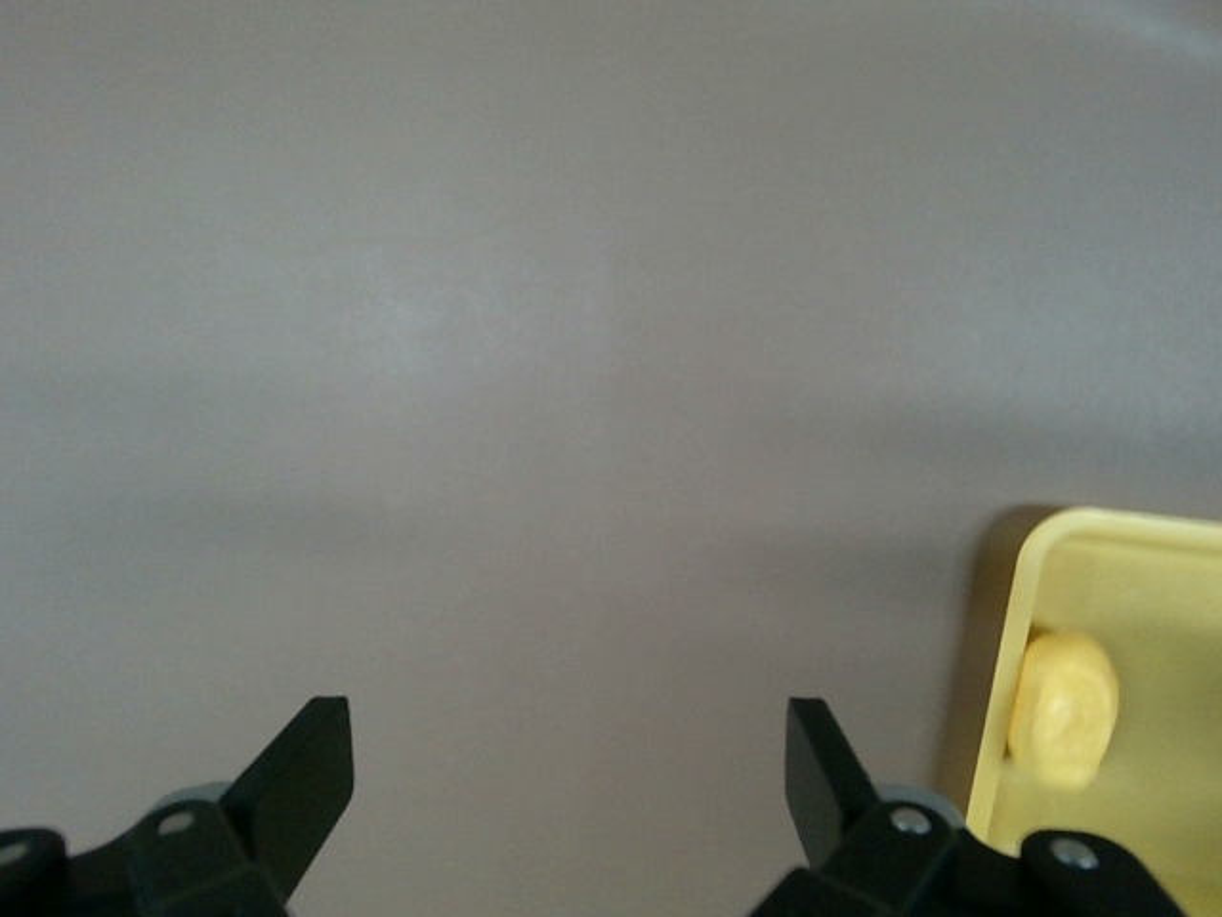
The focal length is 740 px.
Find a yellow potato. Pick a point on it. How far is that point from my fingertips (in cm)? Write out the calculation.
Where the fingertips would meet: pixel (570, 746), depth ≈ 16.4 cm
Yellow potato: pixel (1066, 705), depth ≈ 42.1 cm
Ahead = object depth - fingertip depth = 42.1 - 16.4 = 25.7 cm
Right of the fingertips ≈ 26.8 cm
Down from the fingertips ≈ 7.5 cm
Total distance = sqrt(ahead^2 + right^2 + down^2) = sqrt(25.7^2 + 26.8^2 + 7.5^2) = 37.9 cm
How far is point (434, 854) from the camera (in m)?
0.524
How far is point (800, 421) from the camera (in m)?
0.459
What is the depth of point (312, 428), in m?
0.493
